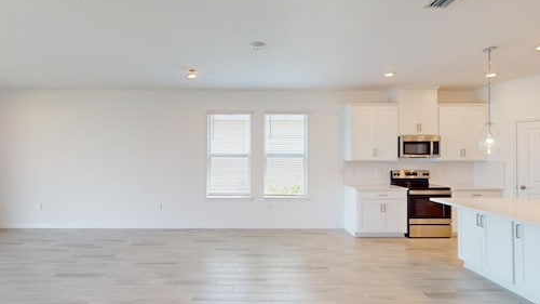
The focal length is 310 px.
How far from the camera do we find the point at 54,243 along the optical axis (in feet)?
15.5

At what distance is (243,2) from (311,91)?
11.8 ft

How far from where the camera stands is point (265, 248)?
469 centimetres

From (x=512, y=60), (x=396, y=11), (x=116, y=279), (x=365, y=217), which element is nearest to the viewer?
(x=396, y=11)

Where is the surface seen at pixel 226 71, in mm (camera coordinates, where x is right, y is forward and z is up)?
(-662, 4672, 1195)

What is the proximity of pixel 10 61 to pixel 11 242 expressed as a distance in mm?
2779

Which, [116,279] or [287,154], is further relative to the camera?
[287,154]

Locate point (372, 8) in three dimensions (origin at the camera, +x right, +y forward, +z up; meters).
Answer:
(0.87, 2.73, 1.23)

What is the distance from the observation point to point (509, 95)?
548 centimetres

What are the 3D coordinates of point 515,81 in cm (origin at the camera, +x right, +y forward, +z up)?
(409, 540, 117)

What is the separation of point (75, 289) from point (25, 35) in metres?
2.72

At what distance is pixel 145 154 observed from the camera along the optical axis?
5875 mm

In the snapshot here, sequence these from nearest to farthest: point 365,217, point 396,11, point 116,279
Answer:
point 396,11, point 116,279, point 365,217

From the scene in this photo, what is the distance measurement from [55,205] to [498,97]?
829cm

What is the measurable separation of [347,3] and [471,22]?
1.31m

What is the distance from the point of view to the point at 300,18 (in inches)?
115

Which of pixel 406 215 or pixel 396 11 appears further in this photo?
pixel 406 215

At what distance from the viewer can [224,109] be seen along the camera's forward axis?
234 inches

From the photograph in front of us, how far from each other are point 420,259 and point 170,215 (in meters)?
4.24

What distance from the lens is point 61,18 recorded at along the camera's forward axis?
9.34 ft

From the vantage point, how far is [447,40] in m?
3.52

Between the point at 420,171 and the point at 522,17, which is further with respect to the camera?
the point at 420,171

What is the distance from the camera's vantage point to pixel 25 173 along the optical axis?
5740 millimetres
